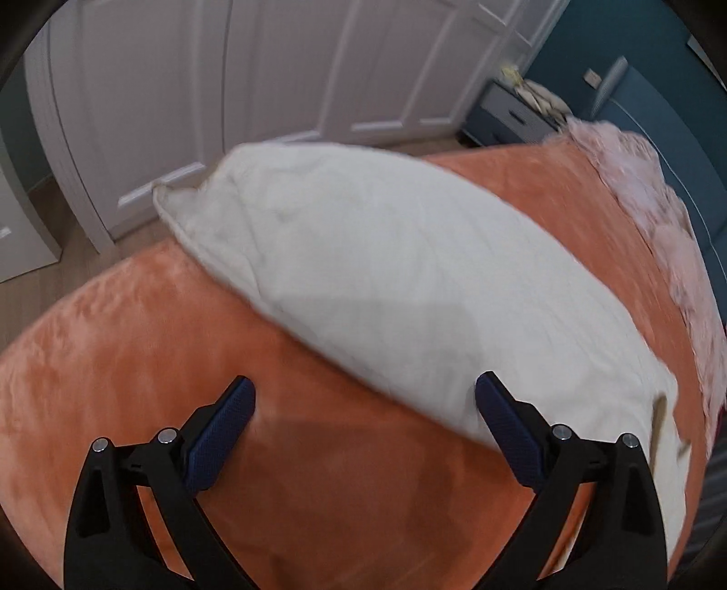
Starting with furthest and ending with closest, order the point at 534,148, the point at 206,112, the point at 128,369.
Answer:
the point at 206,112, the point at 534,148, the point at 128,369

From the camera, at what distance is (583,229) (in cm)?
27.8

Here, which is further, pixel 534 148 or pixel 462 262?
pixel 534 148

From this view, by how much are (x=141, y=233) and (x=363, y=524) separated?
87.4 centimetres

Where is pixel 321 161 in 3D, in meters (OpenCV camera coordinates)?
(-0.024, -0.080, 0.152)

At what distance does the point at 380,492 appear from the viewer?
0.09 metres

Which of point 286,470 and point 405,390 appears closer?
point 286,470

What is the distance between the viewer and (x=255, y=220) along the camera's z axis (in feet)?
0.41

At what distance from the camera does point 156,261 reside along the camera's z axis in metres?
0.11

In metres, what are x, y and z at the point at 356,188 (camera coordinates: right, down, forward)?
(-0.003, -0.059, 0.146)

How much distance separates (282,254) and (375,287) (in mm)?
43

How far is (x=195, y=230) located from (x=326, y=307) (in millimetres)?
77

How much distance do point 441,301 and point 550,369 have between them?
7.6 cm

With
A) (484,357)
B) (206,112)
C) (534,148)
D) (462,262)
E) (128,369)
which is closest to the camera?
(128,369)

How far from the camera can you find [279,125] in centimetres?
68.1

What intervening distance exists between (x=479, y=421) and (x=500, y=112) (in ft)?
4.69

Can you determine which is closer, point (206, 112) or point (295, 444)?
point (295, 444)

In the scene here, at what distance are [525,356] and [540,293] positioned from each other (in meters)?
0.05

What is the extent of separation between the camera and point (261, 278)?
11.2 centimetres

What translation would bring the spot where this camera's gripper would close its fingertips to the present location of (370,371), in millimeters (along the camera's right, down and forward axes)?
(4, -5, -22)

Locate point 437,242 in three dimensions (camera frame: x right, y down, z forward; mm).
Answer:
(40, -28, 142)

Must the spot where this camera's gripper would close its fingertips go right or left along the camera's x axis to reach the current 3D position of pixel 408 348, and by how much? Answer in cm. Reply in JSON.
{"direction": "right", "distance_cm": 1.9}

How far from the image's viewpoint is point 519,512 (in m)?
0.10

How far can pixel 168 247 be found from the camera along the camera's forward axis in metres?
0.12

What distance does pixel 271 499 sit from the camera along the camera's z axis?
80 mm

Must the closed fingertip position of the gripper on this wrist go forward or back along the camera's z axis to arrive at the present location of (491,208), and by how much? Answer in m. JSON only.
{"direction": "forward", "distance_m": 0.037}

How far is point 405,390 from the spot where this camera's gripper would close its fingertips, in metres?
0.03
